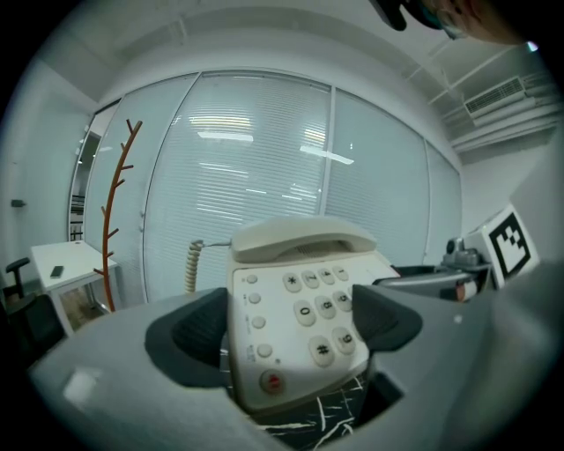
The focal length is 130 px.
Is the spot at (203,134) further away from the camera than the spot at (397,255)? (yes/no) no
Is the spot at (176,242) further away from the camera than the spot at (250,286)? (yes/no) yes
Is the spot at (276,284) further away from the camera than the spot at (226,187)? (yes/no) no
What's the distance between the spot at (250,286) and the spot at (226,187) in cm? Around 73.1 cm, point to point.
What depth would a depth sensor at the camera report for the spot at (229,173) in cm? About 70.3 cm from the camera.
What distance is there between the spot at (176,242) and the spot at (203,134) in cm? Looks like 69.7 cm.
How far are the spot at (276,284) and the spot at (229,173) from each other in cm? I get 76.1 cm.
